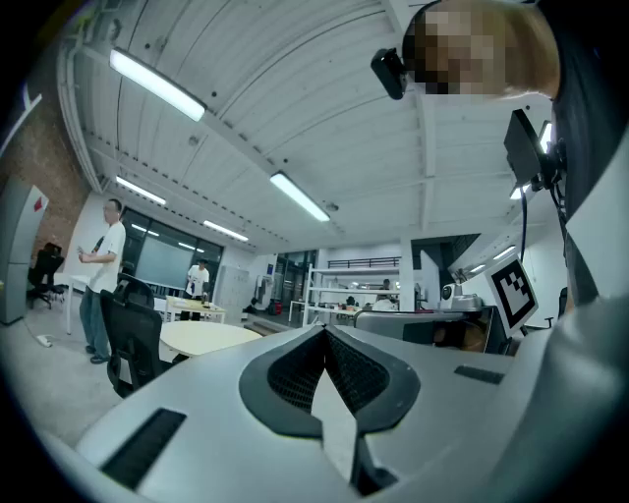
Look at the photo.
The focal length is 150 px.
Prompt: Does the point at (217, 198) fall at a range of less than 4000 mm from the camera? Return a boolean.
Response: True

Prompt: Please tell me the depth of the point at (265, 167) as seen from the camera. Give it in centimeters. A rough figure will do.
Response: About 181 cm.

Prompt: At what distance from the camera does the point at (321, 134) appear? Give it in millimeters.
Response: About 1422 mm.

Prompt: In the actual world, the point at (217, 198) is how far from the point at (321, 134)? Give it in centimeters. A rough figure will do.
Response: About 261 cm.

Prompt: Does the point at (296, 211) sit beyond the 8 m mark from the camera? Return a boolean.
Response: False

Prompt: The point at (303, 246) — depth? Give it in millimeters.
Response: About 4705 mm.

